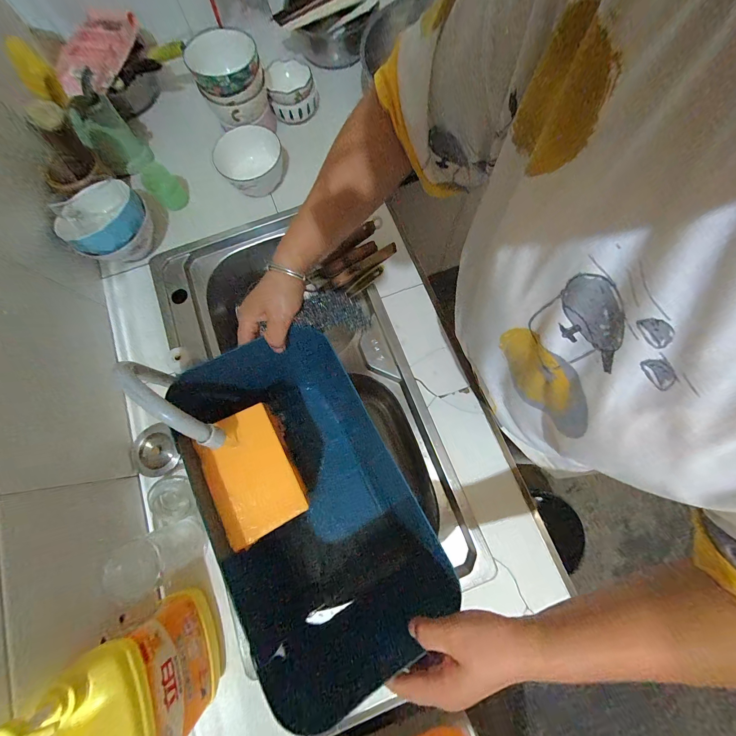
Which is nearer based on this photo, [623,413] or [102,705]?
[623,413]

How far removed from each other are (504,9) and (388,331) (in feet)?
1.349

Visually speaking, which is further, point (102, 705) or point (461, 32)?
point (102, 705)

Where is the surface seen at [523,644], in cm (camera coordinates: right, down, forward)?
(13.0, 23.2, 26.0)

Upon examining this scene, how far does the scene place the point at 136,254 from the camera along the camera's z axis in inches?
23.63

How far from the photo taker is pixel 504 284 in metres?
0.264

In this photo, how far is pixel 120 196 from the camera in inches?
22.79

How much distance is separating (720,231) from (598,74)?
104mm

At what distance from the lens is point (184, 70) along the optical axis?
710 millimetres

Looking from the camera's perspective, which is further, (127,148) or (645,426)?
(127,148)

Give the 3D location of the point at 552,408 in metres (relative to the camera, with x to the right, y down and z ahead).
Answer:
(0.161, 0.035, 0.272)

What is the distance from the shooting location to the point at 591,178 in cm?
18.3

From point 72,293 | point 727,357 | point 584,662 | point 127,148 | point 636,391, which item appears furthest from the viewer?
point 127,148

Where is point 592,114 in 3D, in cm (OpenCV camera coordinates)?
(12.7, -14.3, 17.5)

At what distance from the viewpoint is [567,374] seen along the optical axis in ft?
0.780

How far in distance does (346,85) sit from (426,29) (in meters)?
0.622

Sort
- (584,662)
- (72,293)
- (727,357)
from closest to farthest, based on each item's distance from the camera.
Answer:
(727,357)
(584,662)
(72,293)

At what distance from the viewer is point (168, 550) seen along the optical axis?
17.74 inches

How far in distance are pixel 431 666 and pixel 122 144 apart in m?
0.970

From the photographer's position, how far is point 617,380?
204mm

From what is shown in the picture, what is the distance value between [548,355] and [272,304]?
27.5cm

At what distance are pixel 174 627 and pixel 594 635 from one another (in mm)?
459

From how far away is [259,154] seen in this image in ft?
2.095
